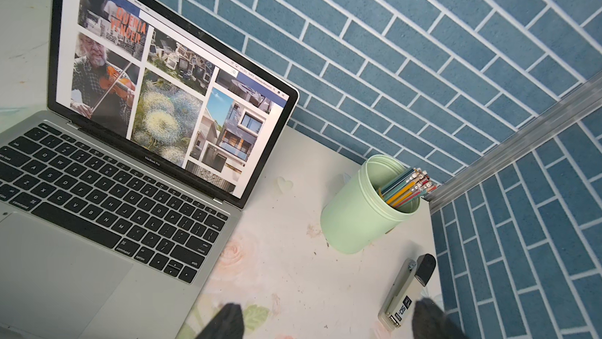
Relative to the jaws, the side-to-side position of the laptop at pixel column 51, row 275 is 30 centimetres to the left.
